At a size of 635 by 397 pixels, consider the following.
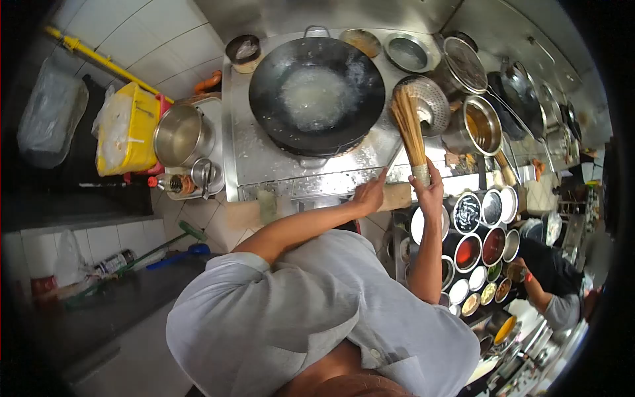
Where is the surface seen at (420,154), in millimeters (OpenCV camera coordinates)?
(276, -85, 442)

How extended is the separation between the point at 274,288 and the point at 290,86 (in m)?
0.663

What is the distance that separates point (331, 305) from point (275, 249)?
20.5cm

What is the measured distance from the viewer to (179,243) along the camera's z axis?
149.6 cm

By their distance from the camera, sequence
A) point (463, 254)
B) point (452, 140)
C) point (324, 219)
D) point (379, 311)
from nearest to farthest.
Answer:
point (379, 311), point (324, 219), point (463, 254), point (452, 140)

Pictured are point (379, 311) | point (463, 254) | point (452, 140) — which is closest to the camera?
point (379, 311)

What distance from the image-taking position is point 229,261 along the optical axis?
286mm

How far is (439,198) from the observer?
0.411m

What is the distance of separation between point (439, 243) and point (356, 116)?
17.68 inches

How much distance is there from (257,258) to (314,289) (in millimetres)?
114

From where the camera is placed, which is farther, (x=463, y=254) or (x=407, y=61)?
(x=407, y=61)

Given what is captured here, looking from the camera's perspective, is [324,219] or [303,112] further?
[303,112]

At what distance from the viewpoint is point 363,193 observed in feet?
1.817

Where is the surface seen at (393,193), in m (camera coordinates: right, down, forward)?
(0.311, 0.016, 0.700)

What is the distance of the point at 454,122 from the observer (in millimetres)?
630

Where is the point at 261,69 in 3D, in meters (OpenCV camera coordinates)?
(-0.164, -0.407, 0.598)

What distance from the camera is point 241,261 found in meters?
0.292

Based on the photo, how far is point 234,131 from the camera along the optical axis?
0.779 meters

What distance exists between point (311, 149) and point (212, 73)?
1.056 meters

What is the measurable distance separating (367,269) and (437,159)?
63.5 cm

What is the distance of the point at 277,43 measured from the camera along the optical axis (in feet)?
2.362

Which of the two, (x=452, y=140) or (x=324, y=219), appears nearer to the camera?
(x=324, y=219)

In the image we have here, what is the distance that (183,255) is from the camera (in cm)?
146.0
